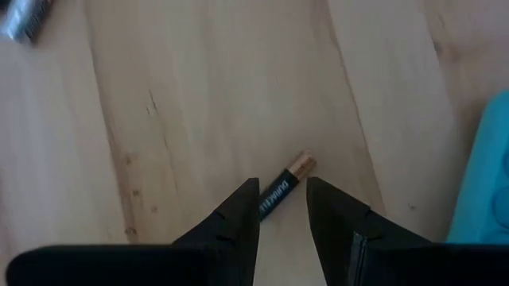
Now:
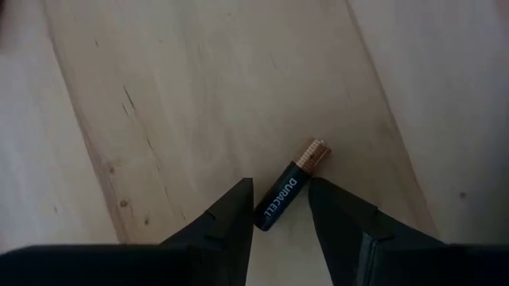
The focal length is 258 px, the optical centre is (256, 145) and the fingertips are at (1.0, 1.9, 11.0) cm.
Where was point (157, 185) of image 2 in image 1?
[169, 179]
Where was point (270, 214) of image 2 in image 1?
[263, 208]
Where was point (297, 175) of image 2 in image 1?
[289, 179]
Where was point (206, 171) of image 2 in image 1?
[212, 171]
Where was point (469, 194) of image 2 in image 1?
[417, 207]
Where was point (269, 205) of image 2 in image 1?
[264, 201]
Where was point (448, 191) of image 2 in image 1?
[403, 204]
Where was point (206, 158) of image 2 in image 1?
[213, 160]
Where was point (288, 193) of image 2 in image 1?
[280, 193]
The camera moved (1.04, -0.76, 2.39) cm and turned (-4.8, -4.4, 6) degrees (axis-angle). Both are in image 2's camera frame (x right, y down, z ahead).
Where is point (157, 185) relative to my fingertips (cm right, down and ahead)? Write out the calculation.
In image 1: (169, 179)
Lens distortion: small
With the camera's turn undone = (169, 179) rotated by (4.8, 4.4, -6) degrees = (194, 164)
Disparity in x = 194 - 157 = 37 px
Pixels from centre = 194 - 256 = -62 px
Depth = (focal length * move right - pixels from centre * move ahead) / disparity = (258 * 1.04 - (-62) * 2.39) / 37 = (268.32 - (-148.18)) / 37 = 416.5 / 37 = 11.3 cm
Right of the camera = (x - centre x) * depth / focal length = (157 - 256) * 11.3 / 258 = -4.3 cm
Down from the camera = (y - centre y) * depth / focal length = (185 - 145) * 11.3 / 258 = 1.8 cm
Offset = (right, down, depth) - fingertips = (-4.3, 1.8, 11.3) - (1.0, 1.9, 11.0) = (-5.3, -0.1, 0.3) cm
Between the fingers? no
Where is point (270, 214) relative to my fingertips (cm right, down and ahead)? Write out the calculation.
In image 1: (263, 208)
Lens distortion: small
With the camera's turn undone = (263, 208) rotated by (4.8, 4.4, -6) degrees = (288, 184)
Disparity in y = 184 - 214 = -30 px
Pixels from centre = 184 - 145 = 39 px
Depth = (focal length * move down - pixels from centre * move ahead) / disparity = (258 * (-0.76) - 39 * 2.39) / (-30) = (-196.08 - 93.21) / (-30) = -289.29 / (-30) = 9.6 cm
Right of the camera = (x - centre x) * depth / focal length = (270 - 256) * 9.6 / 258 = 0.5 cm
Down from the camera = (y - centre y) * depth / focal length = (214 - 145) * 9.6 / 258 = 2.6 cm
Offset = (right, down, depth) - fingertips = (0.5, 2.6, 9.6) - (1.0, 1.9, 11.0) = (-0.5, 0.7, -1.4) cm
Between the fingers? yes
